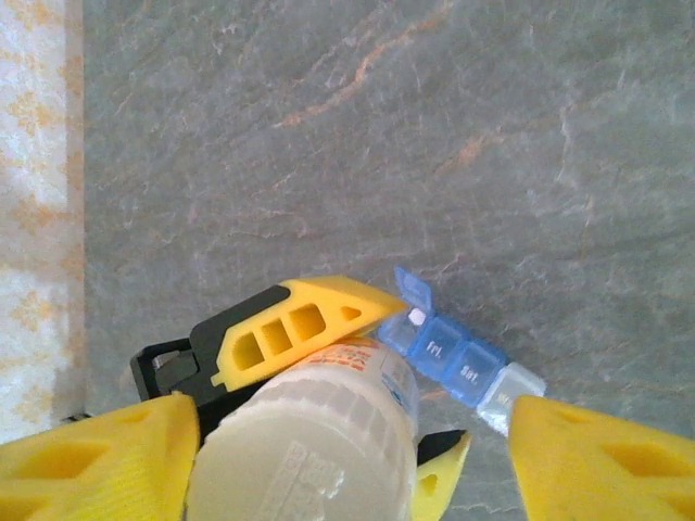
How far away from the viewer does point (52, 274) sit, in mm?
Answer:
639
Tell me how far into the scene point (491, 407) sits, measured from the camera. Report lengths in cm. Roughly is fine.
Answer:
27
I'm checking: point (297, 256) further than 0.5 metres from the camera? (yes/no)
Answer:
No.
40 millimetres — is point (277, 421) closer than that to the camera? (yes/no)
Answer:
No.
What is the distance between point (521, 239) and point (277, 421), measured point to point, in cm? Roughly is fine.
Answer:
24
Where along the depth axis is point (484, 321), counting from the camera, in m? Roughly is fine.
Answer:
0.29
